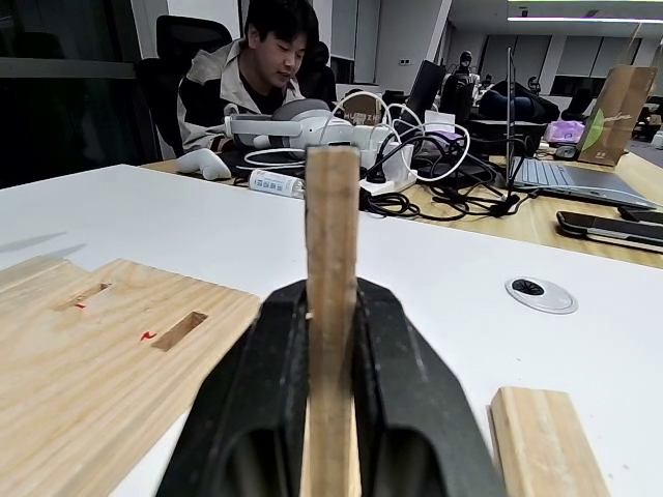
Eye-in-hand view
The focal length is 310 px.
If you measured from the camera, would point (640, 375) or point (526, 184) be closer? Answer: Comparing point (640, 375) and point (526, 184), the smaller distance from the camera belongs to point (640, 375).
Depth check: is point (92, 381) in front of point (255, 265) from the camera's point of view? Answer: yes
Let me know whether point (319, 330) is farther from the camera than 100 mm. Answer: no
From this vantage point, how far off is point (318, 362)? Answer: The distance between the camera and point (318, 362) comes out to 83 mm.
